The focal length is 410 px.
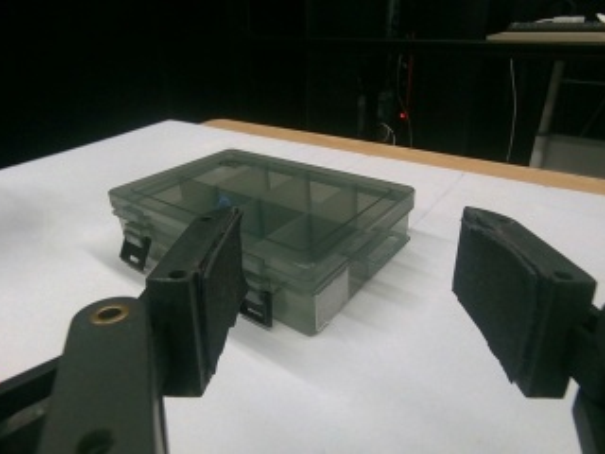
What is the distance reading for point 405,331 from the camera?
238 mm

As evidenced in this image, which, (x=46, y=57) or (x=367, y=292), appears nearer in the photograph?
(x=367, y=292)

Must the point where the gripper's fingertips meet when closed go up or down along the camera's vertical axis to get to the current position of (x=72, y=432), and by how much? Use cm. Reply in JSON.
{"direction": "down", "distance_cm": 1.7}

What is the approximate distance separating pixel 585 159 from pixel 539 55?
689mm

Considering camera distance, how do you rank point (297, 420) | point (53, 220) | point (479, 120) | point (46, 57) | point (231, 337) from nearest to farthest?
point (297, 420) → point (231, 337) → point (53, 220) → point (46, 57) → point (479, 120)

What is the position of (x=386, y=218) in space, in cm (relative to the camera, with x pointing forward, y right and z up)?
(27.1, 5.6, 0.6)

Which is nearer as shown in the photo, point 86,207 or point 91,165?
point 86,207

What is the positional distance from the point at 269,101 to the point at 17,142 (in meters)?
0.845

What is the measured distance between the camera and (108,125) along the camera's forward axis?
1.161 m

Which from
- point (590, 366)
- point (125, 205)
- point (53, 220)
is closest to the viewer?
point (590, 366)

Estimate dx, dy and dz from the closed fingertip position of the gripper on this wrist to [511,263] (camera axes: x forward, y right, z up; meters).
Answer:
(-0.034, 0.028, -0.001)

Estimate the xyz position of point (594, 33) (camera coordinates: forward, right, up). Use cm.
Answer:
(108.8, 80.1, 53.1)

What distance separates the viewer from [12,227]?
387 mm

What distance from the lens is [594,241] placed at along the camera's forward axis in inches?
12.05

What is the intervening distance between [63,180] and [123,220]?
8.97 inches

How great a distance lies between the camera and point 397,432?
0.183m

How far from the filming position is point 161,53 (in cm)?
123.3

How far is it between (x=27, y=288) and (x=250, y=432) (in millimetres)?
212

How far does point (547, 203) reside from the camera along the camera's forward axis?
367 mm

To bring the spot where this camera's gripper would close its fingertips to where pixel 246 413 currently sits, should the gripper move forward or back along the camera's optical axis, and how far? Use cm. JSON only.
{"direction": "forward", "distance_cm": 8.6}

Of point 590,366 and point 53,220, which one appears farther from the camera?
point 53,220

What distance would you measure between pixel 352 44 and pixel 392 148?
79.5cm

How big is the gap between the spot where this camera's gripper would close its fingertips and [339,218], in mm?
206

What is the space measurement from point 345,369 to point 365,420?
32 mm

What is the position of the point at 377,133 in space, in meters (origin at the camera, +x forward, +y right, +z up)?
(2.133, 0.392, 0.488)

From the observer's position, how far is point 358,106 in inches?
74.57

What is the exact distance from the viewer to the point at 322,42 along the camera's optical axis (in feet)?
4.270
